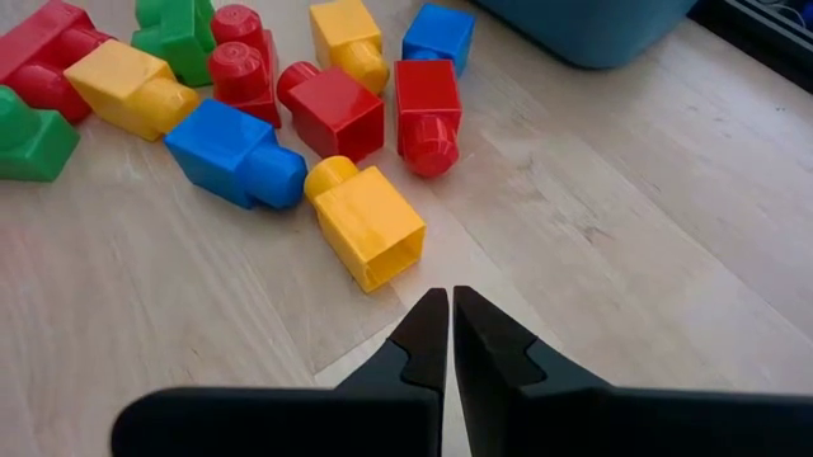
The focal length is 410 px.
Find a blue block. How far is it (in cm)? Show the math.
Pixel: (233, 159)
Endpoints: (177, 127), (302, 189)
Span in the image = √((302 - 177)² + (189 - 127)²) = 140 px
True span ≈ 6.3 cm
Distance = focal length · true span / span in the image = 410 · 6.3 / 140 = 18.4 cm
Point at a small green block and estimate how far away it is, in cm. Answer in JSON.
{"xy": [38, 135], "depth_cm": 19.5}
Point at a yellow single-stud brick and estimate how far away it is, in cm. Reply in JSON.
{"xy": [346, 31], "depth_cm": 22.6}
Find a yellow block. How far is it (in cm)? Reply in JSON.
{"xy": [122, 80], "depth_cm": 20.0}
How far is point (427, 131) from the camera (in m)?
0.20
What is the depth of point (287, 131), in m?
0.23
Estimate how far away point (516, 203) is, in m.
0.21
